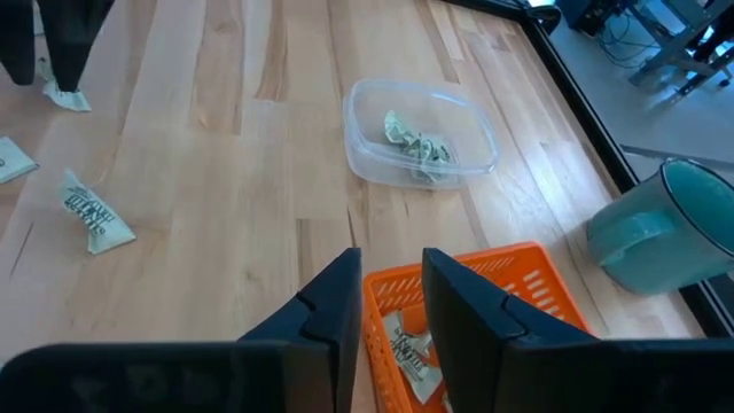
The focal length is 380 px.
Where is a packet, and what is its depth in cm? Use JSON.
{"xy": [110, 233], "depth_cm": 23.4}
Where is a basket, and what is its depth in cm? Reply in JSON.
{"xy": [516, 265], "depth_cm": 29.1}
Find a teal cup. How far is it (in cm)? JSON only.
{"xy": [661, 233], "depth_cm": 30.8}
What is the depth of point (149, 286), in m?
0.23
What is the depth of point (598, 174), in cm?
46.4
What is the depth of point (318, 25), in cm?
44.5
